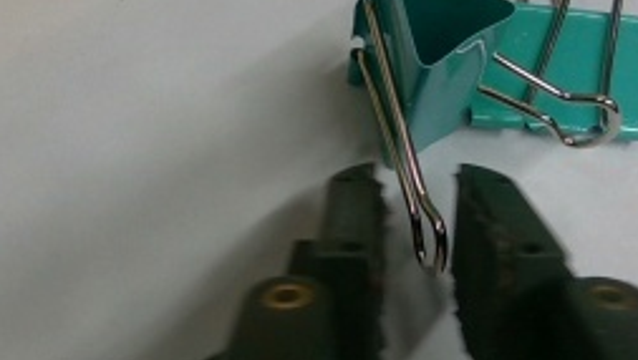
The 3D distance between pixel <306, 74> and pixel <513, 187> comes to 0.059 m.
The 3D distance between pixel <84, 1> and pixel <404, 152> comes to 0.094 m.
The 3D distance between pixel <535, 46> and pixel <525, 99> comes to 0.011 m.
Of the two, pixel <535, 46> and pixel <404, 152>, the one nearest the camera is pixel <404, 152>.
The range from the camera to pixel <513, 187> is 0.090 m.
